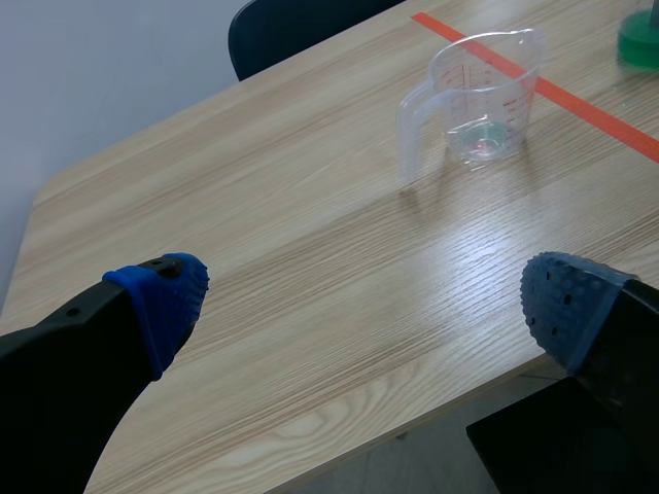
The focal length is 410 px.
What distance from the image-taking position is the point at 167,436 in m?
0.31

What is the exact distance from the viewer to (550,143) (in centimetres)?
37.6

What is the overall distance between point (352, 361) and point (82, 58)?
73.3 centimetres

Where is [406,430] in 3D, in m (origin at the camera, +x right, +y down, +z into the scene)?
(0.050, 0.118, 0.271)

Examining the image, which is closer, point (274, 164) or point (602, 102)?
point (602, 102)

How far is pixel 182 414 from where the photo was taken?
12.65 inches

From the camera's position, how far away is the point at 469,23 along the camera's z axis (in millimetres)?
554

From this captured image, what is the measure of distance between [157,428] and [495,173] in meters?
0.37

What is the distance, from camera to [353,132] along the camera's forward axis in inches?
18.89

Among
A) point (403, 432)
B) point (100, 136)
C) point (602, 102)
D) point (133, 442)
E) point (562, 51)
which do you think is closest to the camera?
point (403, 432)

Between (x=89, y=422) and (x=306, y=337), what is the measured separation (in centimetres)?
26.1

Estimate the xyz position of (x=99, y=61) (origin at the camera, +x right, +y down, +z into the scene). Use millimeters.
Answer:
(-422, -352, 725)

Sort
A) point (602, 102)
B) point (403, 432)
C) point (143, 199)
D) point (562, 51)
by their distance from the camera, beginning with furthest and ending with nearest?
point (143, 199), point (562, 51), point (602, 102), point (403, 432)

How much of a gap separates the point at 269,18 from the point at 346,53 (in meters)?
0.16

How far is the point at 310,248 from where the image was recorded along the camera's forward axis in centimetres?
38.8

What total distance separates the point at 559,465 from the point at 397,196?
323 mm

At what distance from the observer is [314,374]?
30.8 centimetres

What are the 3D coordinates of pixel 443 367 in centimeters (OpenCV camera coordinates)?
(7.7, 7.9, 28.2)

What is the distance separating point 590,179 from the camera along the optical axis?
0.34m

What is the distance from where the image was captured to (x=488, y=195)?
36.2 cm

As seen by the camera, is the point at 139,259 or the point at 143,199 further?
the point at 143,199

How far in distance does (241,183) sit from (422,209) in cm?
22.5

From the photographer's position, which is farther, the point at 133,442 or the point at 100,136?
the point at 100,136
